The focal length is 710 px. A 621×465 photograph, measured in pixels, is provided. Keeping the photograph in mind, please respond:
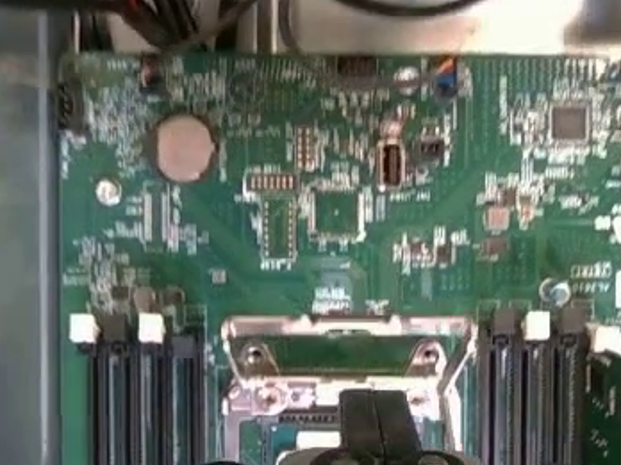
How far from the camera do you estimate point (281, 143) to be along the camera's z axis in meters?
0.22

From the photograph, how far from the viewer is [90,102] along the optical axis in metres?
0.22

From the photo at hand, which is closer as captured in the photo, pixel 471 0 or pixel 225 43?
pixel 471 0

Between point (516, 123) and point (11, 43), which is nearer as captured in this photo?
point (11, 43)

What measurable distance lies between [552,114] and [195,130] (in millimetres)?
113

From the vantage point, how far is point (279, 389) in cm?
22.4

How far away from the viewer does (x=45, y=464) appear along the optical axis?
0.23m

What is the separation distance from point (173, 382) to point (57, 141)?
0.279 ft

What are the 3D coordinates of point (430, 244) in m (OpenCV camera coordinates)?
(0.038, 0.004, 0.224)

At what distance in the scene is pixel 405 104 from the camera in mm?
221

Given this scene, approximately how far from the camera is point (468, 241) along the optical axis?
224 millimetres

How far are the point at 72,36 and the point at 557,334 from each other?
0.18m

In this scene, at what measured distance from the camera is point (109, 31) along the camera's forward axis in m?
0.23

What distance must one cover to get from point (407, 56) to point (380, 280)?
0.236ft

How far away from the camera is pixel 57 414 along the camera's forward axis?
22.8cm

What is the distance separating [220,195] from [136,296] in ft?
0.14

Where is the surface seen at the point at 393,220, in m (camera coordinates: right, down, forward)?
(0.026, -0.004, 0.224)

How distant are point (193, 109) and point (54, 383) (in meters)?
0.10

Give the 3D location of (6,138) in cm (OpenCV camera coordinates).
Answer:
(-8.4, -2.6, 19.2)

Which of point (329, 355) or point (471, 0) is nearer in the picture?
point (471, 0)

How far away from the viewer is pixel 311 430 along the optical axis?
0.22 m
